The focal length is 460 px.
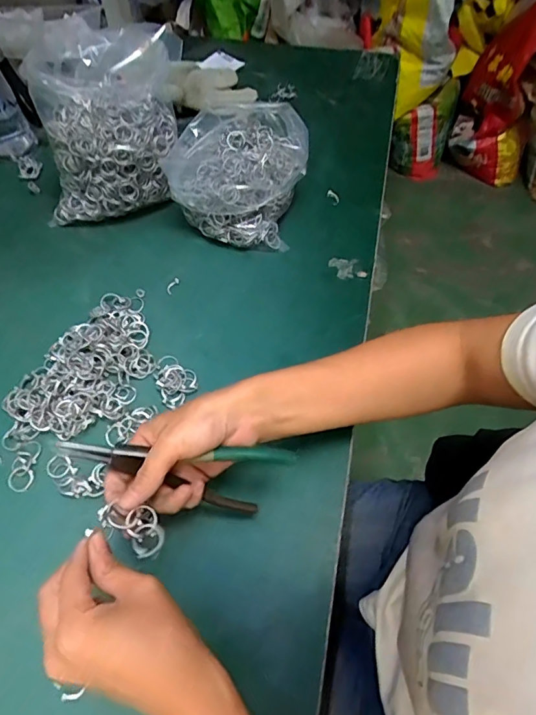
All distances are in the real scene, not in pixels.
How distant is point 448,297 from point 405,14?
847mm

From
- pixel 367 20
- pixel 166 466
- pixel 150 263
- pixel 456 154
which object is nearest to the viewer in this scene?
pixel 166 466

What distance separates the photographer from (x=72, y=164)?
0.521 metres

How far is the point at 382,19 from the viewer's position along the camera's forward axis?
150.0 centimetres

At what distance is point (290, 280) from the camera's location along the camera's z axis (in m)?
0.549

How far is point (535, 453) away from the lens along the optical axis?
255 millimetres

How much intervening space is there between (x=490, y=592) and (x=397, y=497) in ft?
1.015

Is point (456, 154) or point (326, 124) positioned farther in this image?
point (456, 154)

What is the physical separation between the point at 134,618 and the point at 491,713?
0.182 meters

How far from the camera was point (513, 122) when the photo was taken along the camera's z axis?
1.664m

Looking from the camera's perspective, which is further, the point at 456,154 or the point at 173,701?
the point at 456,154

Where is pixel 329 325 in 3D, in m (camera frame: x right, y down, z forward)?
(0.070, -0.037, 0.532)

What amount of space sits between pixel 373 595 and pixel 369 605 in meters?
0.011

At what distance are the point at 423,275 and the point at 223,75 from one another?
3.103 ft

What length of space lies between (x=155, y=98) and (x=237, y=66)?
1.044ft

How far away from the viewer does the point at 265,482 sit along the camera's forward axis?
1.374ft

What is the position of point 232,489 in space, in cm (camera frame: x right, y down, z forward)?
(-3.2, 11.9, 41.9)

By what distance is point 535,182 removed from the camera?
171.0 centimetres

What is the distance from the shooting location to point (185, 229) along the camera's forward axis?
0.571m

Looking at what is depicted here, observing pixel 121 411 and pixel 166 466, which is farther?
pixel 121 411

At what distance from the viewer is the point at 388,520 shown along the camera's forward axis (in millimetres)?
517

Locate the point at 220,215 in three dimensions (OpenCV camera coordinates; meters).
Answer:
(-0.055, -0.164, 0.540)

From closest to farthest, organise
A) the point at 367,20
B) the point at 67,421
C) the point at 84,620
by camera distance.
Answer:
the point at 84,620 → the point at 67,421 → the point at 367,20
